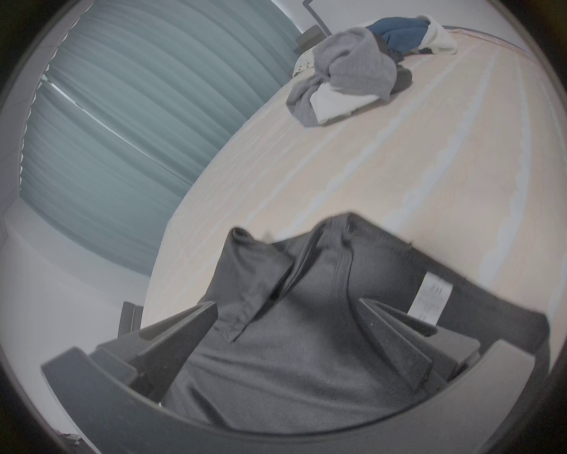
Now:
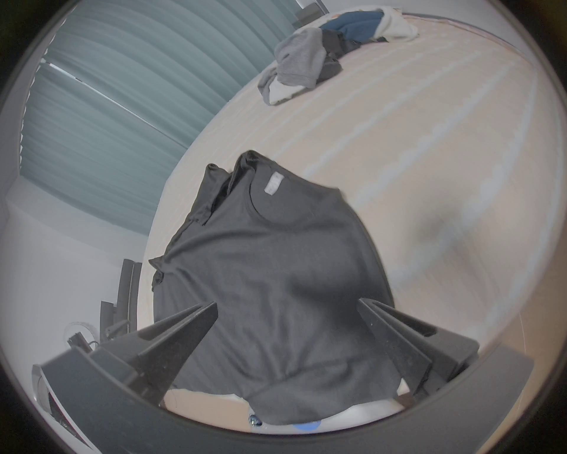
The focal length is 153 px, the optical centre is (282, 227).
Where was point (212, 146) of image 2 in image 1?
[222, 185]
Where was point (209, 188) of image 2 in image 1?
[240, 284]
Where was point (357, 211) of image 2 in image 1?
out of view
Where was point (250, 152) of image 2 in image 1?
[350, 219]
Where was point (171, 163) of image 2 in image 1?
[173, 201]
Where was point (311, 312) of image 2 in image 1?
out of view
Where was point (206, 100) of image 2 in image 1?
[209, 133]
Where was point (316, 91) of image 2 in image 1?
[396, 106]
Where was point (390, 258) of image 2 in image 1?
out of view
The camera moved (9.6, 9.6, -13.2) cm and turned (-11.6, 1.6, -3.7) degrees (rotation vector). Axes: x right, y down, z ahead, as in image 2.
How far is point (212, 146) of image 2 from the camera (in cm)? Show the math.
Match in image 1: (222, 185)
Lens distortion: too large to triangulate
Depth ≈ 51.6 cm
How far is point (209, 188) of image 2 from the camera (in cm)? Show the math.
Match in image 1: (240, 284)
Lens distortion: too large to triangulate
Depth ≈ 27.9 cm
